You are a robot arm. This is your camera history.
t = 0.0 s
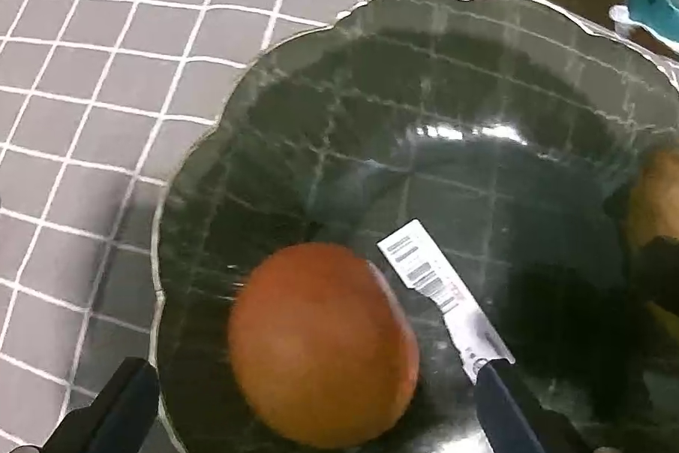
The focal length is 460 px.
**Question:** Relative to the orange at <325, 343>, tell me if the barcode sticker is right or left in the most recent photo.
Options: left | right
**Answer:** right

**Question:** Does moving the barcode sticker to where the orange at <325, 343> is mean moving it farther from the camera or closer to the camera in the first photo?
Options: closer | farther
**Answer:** closer

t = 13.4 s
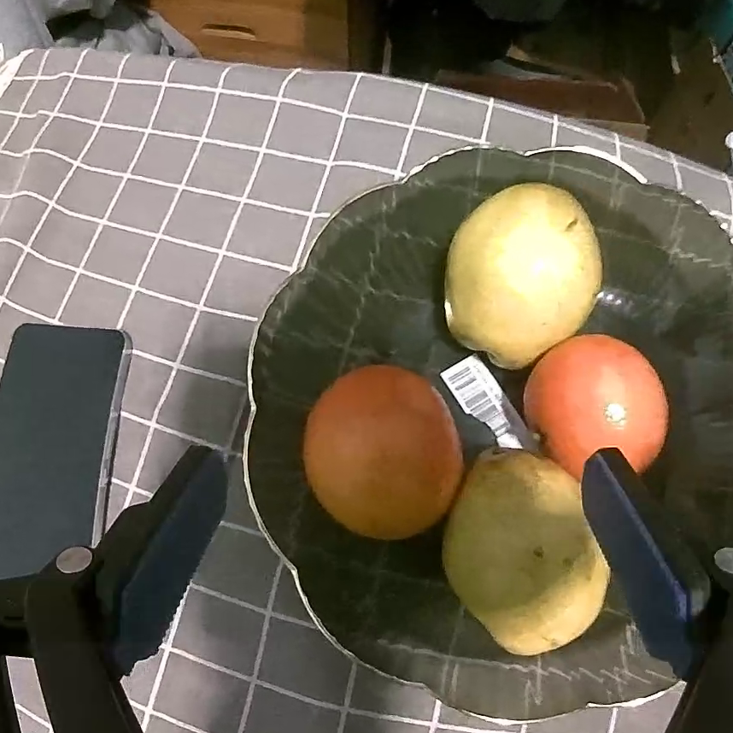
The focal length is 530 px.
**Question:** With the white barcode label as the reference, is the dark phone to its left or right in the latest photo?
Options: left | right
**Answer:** left

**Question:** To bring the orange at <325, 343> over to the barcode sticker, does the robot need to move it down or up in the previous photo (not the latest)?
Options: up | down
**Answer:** up

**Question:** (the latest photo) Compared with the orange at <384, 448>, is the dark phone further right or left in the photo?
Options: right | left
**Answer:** left

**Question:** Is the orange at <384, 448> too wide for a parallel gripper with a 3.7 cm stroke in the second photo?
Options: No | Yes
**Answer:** Yes

